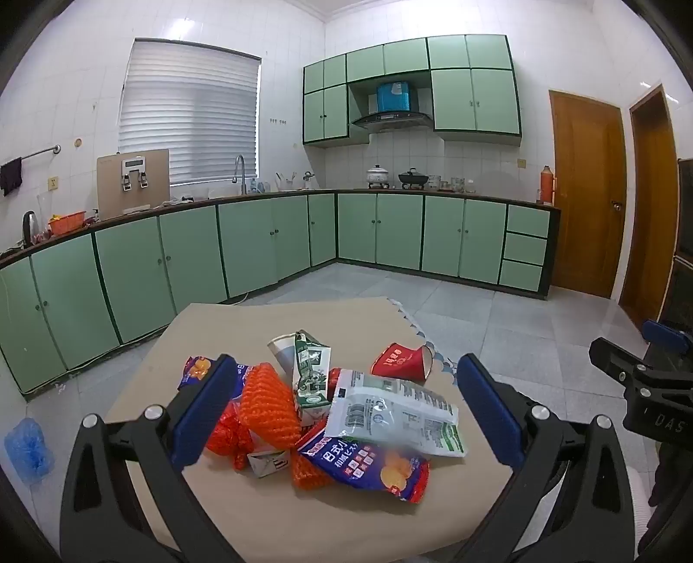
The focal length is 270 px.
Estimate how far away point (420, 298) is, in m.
1.92
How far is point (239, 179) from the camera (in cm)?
208.5
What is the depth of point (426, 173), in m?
2.53
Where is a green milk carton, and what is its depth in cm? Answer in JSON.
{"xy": [310, 373], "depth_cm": 30.1}
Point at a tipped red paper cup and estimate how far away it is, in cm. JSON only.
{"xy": [403, 362], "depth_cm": 37.1}
